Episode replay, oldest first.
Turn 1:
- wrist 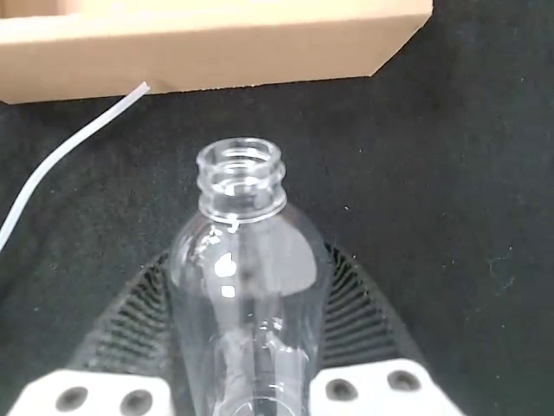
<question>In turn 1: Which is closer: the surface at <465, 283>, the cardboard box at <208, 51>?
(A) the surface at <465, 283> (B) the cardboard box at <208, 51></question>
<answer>(B)</answer>
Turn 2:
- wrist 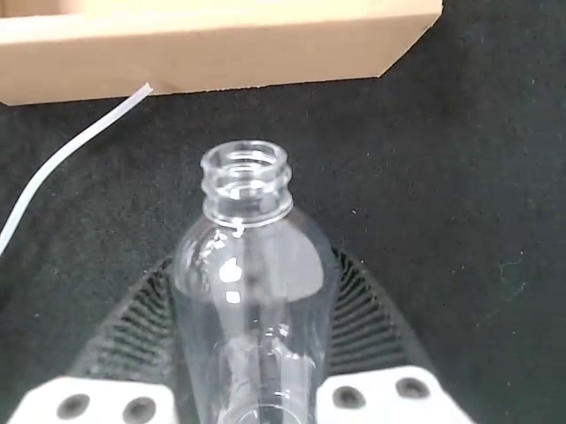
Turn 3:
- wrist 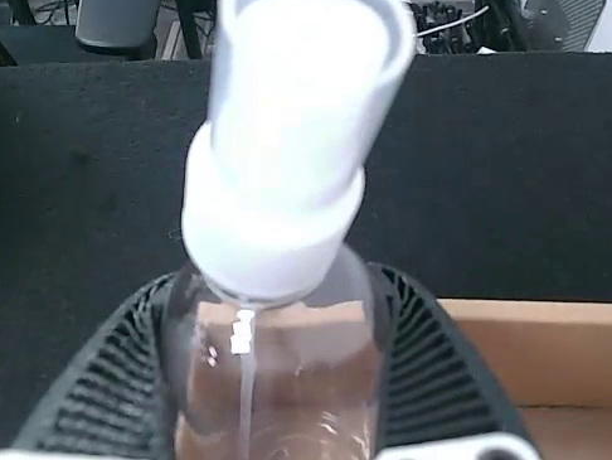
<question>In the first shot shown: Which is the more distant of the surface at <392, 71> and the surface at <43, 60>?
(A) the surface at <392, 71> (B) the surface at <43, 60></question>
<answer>(A)</answer>
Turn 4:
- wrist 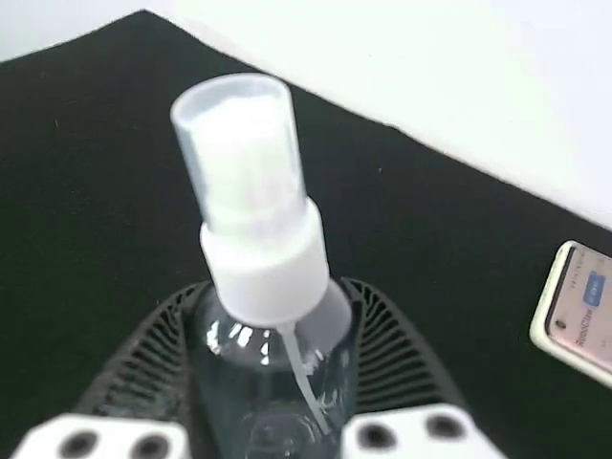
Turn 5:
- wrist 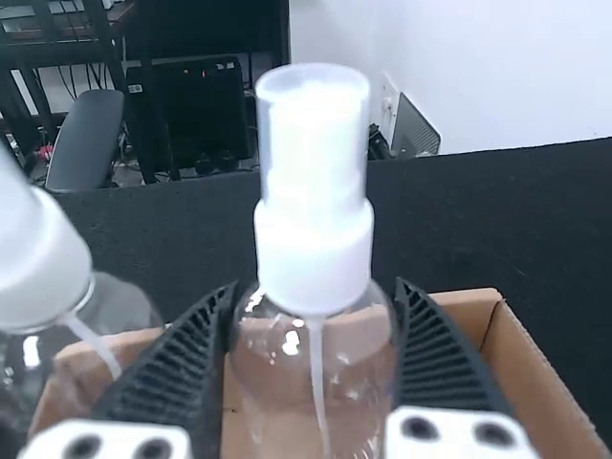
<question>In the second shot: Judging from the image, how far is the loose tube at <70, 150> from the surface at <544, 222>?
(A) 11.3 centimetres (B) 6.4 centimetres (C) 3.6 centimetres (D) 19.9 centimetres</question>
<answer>(D)</answer>
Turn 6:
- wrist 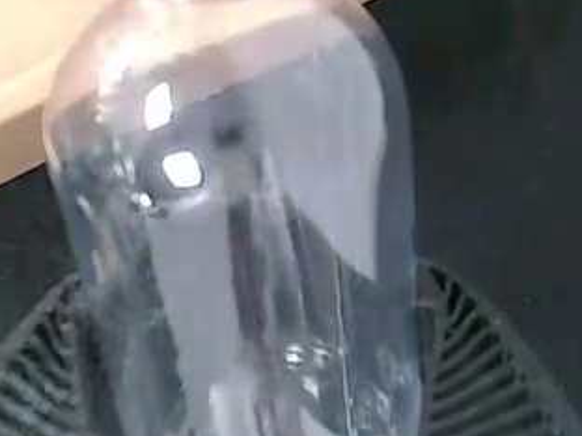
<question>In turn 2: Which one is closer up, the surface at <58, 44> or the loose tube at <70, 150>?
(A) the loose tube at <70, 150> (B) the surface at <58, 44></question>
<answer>(B)</answer>
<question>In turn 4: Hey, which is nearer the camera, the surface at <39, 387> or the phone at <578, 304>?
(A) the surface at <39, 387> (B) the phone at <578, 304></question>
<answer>(A)</answer>
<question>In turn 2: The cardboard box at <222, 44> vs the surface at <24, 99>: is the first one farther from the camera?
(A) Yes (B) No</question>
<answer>(B)</answer>
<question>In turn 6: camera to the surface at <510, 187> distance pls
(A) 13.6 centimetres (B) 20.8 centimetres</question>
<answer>(B)</answer>
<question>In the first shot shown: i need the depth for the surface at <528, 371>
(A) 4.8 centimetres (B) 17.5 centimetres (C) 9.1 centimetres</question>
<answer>(B)</answer>
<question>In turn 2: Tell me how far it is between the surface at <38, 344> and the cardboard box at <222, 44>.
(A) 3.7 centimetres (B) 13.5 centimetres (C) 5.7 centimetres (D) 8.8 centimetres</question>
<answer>(B)</answer>
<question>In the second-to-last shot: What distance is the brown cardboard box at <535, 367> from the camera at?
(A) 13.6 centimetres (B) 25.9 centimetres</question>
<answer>(A)</answer>
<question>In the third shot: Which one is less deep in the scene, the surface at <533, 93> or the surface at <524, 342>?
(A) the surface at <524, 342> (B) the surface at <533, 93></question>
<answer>(A)</answer>
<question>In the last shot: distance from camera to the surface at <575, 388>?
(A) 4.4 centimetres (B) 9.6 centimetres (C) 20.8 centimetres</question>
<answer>(C)</answer>
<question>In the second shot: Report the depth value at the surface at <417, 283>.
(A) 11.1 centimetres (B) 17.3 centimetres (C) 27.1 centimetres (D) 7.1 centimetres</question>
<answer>(B)</answer>
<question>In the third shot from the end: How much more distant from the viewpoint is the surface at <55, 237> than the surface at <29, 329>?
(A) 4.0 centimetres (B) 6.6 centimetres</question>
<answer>(A)</answer>
